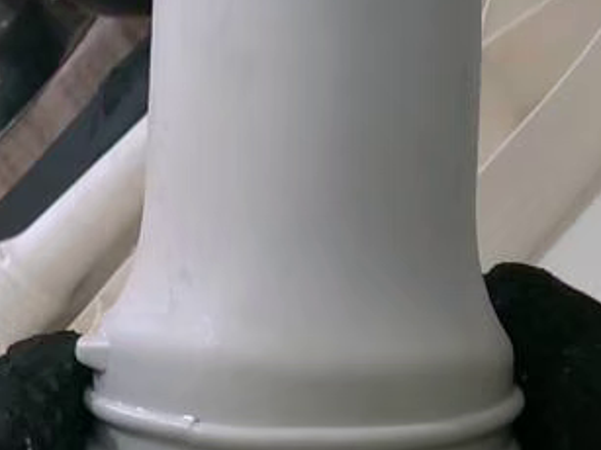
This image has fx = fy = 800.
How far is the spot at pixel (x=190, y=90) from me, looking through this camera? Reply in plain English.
That's 0.080 meters.
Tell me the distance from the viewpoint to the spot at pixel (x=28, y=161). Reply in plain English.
Depth: 1.119 meters.
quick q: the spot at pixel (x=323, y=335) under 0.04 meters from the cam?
no
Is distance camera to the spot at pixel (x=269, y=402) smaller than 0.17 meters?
yes
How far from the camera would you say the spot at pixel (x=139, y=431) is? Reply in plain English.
Looks like 0.074 meters.
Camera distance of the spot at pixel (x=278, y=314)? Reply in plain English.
0.073 meters or so.
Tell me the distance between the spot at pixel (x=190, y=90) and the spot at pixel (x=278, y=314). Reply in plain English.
0.024 meters
